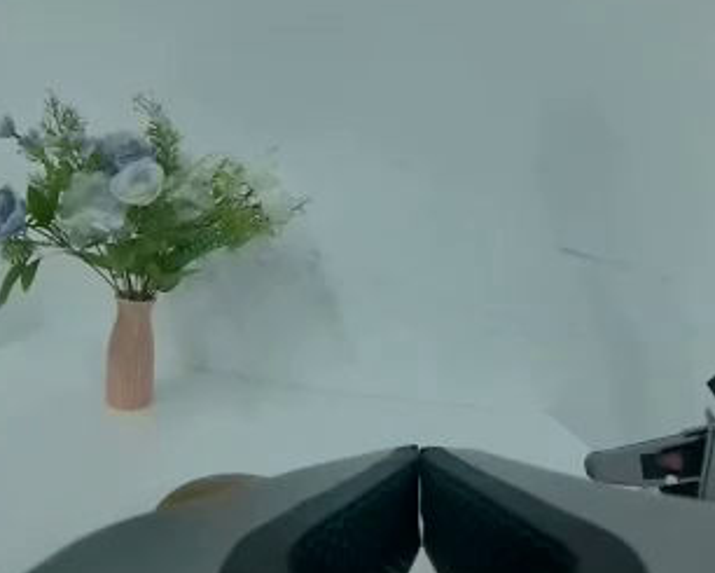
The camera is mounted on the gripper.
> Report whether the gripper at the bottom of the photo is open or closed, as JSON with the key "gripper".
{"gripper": "closed"}
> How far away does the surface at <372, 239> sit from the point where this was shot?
~521 mm
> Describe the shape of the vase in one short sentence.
The vase is tall and slender, like a bottle with a narrower neck.
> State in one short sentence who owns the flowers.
I can't tell who owns the flowers from the photo.
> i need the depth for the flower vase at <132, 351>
~379 mm
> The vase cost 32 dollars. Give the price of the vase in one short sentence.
The vase cost 32 dollars.
